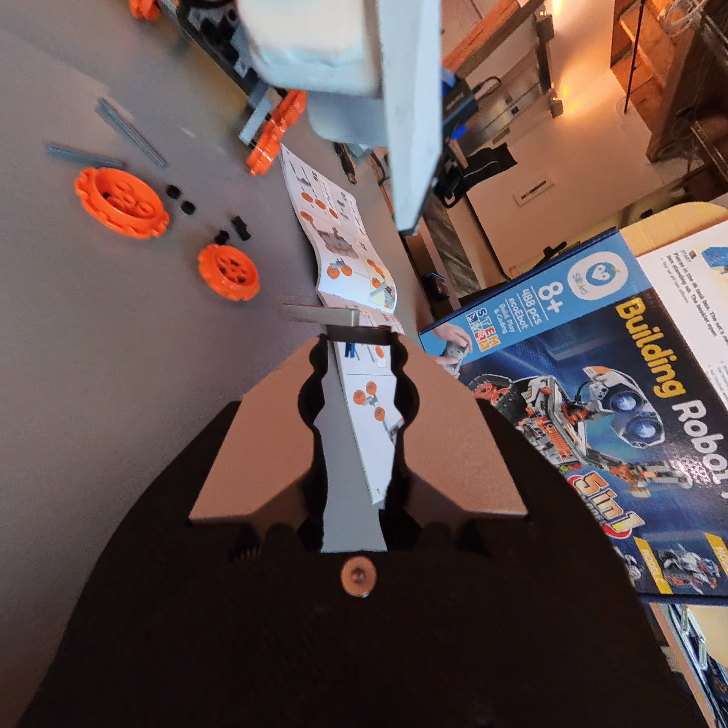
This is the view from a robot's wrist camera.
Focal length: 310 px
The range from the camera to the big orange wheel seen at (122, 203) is 0.162 m.
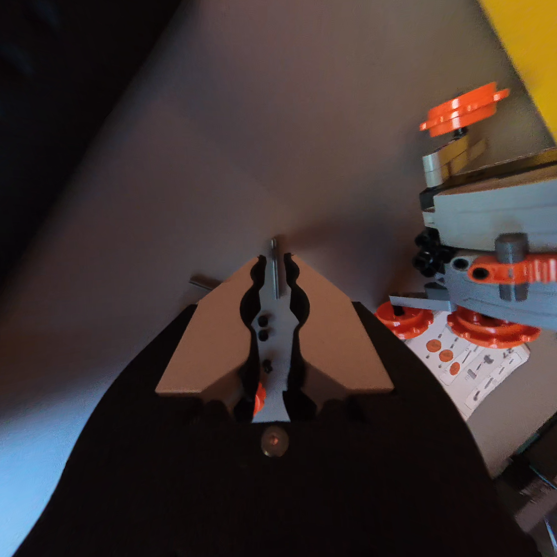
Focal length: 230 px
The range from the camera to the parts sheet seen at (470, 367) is 0.225 m.
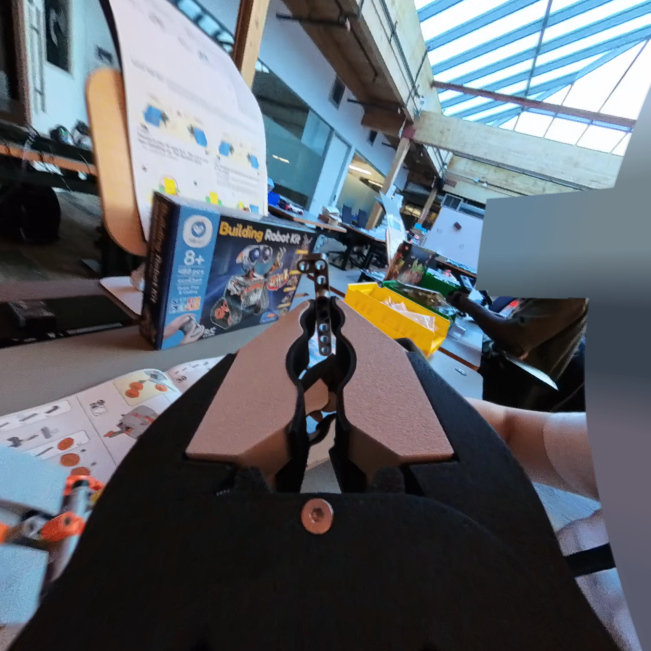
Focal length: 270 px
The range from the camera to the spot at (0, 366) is 0.314 m.
